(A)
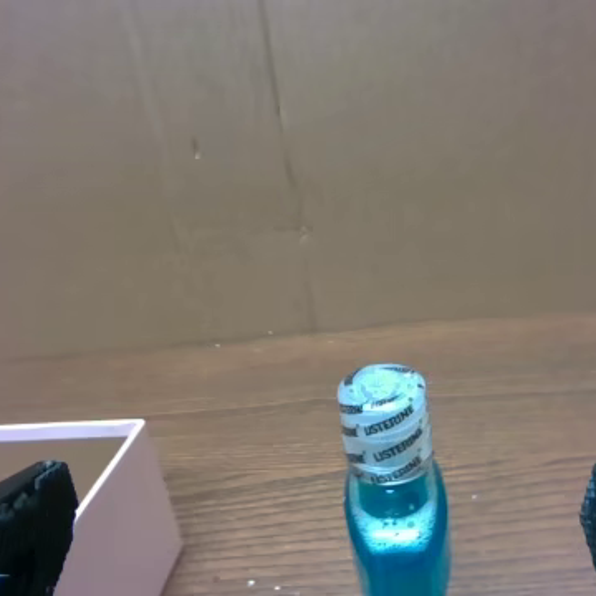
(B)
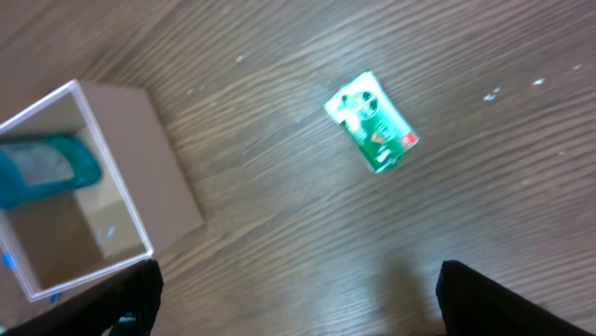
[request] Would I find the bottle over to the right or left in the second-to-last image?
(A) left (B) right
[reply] B
